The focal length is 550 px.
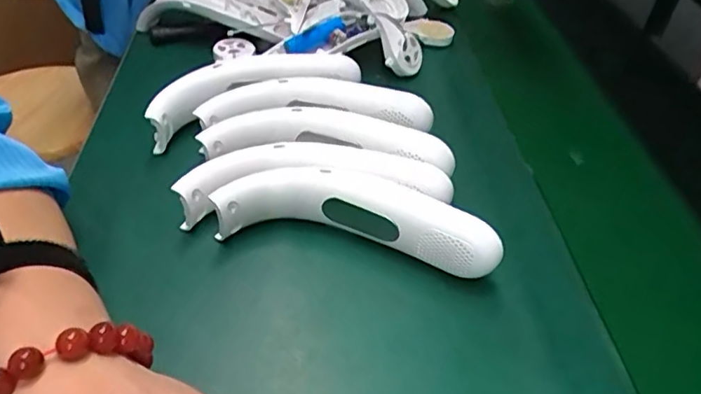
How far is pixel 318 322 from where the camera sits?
362 mm

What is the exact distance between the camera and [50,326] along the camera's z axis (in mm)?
253

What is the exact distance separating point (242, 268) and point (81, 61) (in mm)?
635

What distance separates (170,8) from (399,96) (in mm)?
300

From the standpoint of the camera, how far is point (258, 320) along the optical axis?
1.182ft

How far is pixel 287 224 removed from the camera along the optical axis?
0.412 m

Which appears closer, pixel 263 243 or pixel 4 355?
pixel 4 355

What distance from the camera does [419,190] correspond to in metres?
0.387

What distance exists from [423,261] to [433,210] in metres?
0.042

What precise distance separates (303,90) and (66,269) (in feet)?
0.831

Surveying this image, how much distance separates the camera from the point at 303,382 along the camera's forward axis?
33.2cm

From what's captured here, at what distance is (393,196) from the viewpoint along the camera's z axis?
382 millimetres

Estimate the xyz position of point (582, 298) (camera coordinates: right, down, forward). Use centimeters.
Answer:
(16.5, 7.2, 39.2)

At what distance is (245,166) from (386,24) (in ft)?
0.800

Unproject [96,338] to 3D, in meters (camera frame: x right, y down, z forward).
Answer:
(-0.116, 0.065, 0.253)

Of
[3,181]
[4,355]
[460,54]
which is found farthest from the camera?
[460,54]

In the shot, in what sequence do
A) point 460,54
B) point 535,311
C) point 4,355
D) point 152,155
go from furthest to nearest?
point 460,54 > point 152,155 > point 535,311 > point 4,355

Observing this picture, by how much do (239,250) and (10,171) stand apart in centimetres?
15.1

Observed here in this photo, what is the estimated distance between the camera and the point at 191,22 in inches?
23.27

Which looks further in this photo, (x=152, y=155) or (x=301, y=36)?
(x=301, y=36)

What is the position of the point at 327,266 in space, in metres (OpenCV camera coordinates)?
(-0.016, 0.049, 0.388)

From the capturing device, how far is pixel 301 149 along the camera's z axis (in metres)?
0.414

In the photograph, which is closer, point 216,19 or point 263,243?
point 263,243
